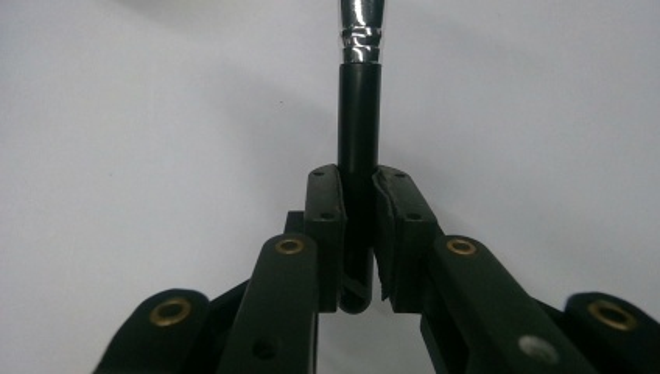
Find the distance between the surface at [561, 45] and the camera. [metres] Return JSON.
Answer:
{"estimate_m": 0.172}
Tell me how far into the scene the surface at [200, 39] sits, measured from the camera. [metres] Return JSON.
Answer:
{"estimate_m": 0.193}
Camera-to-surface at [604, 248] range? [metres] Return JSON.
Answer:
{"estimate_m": 0.130}
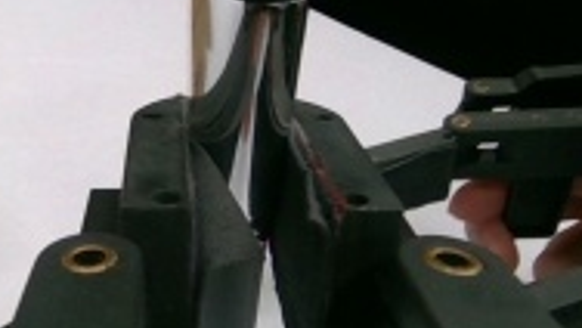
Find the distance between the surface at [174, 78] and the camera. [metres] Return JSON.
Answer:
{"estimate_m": 0.371}
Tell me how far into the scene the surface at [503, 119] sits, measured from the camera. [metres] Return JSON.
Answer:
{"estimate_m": 0.220}
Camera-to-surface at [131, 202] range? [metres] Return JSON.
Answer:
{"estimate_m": 0.076}
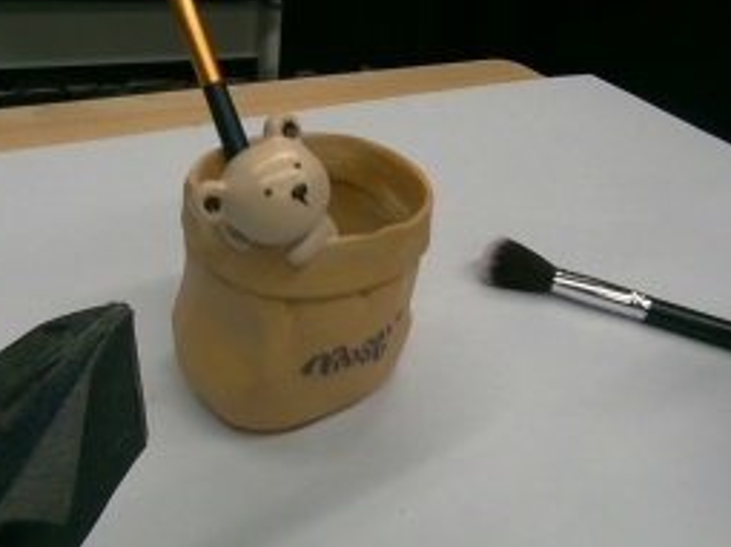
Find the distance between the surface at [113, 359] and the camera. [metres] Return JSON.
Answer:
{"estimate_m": 0.080}
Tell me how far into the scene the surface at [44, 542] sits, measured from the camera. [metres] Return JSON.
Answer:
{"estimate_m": 0.066}
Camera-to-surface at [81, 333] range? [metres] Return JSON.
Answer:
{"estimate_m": 0.076}
